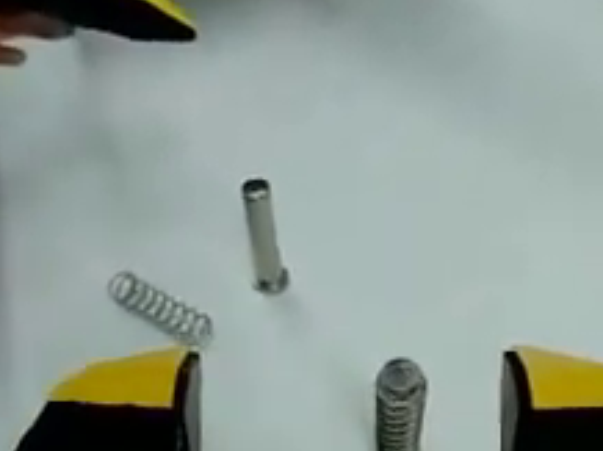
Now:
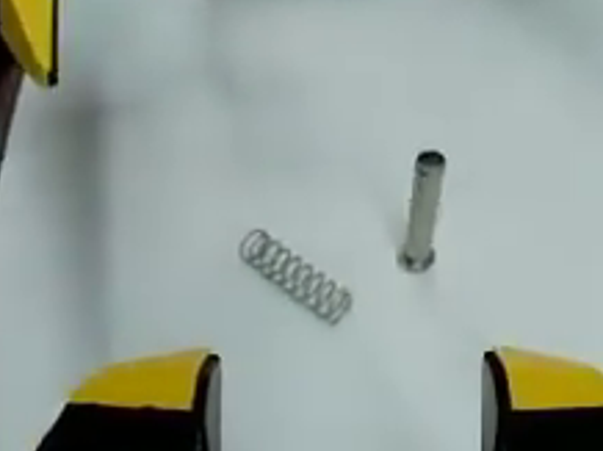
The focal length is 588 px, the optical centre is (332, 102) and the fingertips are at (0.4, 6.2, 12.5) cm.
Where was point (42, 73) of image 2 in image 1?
out of view
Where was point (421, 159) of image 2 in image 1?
[247, 186]
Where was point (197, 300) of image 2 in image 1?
[82, 340]
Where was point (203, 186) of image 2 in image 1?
[84, 240]
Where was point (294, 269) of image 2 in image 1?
[161, 304]
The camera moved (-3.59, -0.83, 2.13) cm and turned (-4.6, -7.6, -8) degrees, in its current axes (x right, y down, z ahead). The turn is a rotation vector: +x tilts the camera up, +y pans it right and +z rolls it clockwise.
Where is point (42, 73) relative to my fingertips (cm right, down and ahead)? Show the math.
Match in image 1: out of view, so can't triangulate
Depth by eye ≈ 17.1 cm
Right of the camera ≈ -9.2 cm
Down from the camera ≈ -0.9 cm
Offset = (right, down, depth) - fingertips = (-9.2, -0.9, 17.1) - (0.4, 6.2, 12.5) = (-9.6, -7.1, 4.6) cm
Would closing now pinch that exact spot? no
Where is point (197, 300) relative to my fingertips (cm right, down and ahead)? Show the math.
Match in image 1: (82, 340)
Lens distortion: too large to triangulate
Depth by eye ≈ 23.0 cm
Right of the camera ≈ -5.6 cm
Down from the camera ≈ 8.2 cm
Offset = (right, down, depth) - fingertips = (-5.6, 8.2, 23.0) - (0.4, 6.2, 12.5) = (-6.0, 2.0, 10.5) cm
Would closing now pinch that exact spot? no
